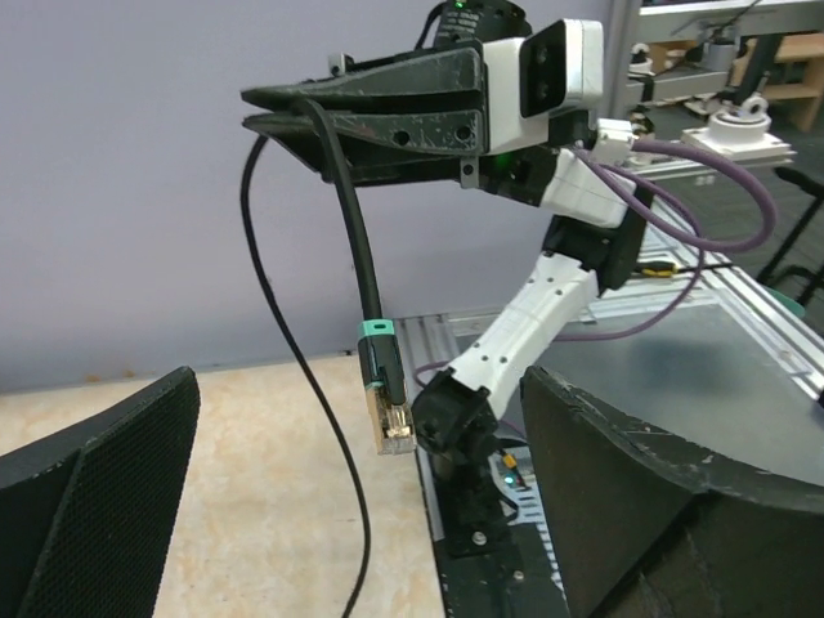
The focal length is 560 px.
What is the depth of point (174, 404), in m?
0.126
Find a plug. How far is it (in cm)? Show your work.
Pixel: (380, 353)
Edges: (372, 319), (397, 453)
Apparent span = sqrt((397 - 372)^2 + (453 - 319)^2) = 136 px
Physical span ≈ 4.4 cm
Depth = focal length * physical span / apparent span = 560 * 4.4 / 136 = 18.1 cm
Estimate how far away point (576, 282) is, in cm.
59.0
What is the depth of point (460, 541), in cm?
59.2
